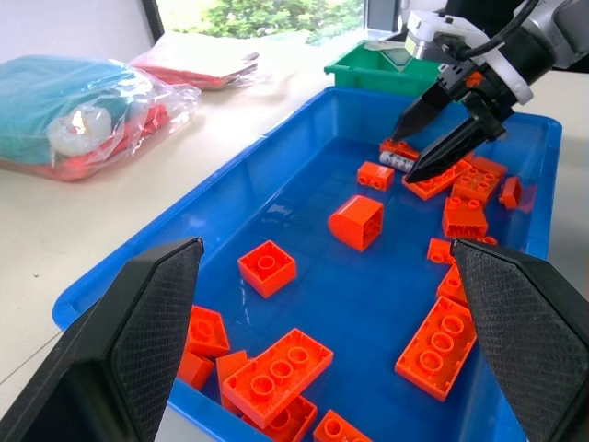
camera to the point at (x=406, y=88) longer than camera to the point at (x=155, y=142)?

No.

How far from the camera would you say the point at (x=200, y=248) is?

Somewhere near 0.104 m.

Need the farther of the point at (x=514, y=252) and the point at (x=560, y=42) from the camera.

The point at (x=560, y=42) is farther.

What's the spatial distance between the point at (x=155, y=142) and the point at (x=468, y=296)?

roughly 0.469 m

